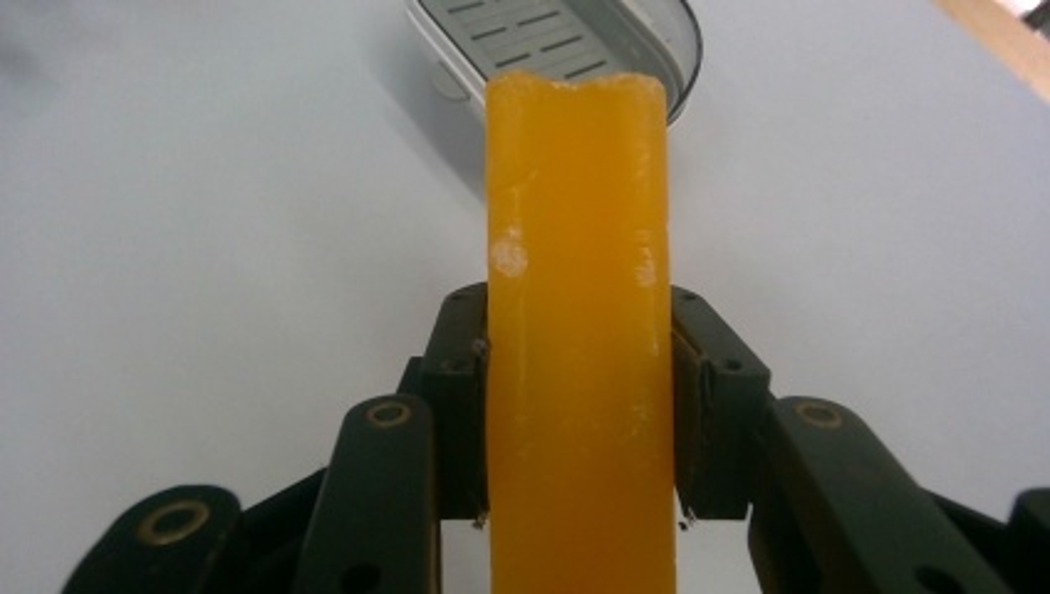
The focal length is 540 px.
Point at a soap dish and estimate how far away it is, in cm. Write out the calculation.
Pixel: (563, 43)
Edge pixels: (439, 60), (699, 60)
Apparent size = 699 - 439 = 260 px
Physical size ~ 9.9 cm
Depth = focal length * physical size / apparent size = 540 * 9.9 / 260 = 20.6 cm
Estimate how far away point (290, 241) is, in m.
0.233
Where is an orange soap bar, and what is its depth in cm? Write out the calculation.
Pixel: (578, 308)
Edge pixels: (489, 334), (669, 334)
Apparent size = 669 - 489 = 180 px
Physical size ~ 2.9 cm
Depth = focal length * physical size / apparent size = 540 * 2.9 / 180 = 8.7 cm
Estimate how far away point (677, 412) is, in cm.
8.6
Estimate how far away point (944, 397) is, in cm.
22.5
